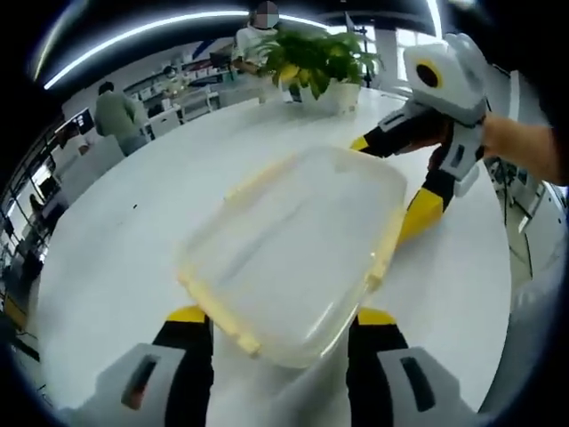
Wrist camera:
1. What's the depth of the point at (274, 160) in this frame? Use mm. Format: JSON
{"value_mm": 318}
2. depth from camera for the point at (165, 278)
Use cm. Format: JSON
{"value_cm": 17.4}
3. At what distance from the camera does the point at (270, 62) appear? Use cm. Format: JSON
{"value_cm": 41.5}
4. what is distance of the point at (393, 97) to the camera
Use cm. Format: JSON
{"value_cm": 90.1}
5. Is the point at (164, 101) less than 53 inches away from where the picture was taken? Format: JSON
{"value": false}
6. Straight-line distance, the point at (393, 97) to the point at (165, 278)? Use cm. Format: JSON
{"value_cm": 146.4}
